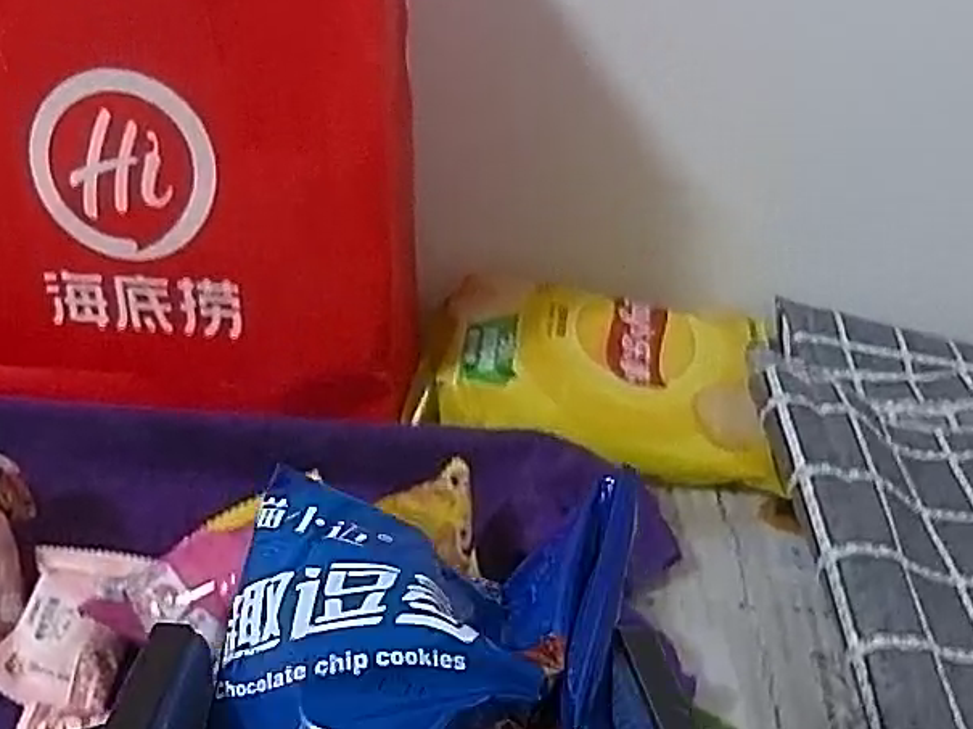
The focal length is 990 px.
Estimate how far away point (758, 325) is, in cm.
51.0
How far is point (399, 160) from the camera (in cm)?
40.2
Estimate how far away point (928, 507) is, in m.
0.405
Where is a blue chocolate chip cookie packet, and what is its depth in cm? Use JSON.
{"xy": [404, 708], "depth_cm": 10.0}
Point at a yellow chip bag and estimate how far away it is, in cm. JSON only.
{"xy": [637, 382], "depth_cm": 45.6}
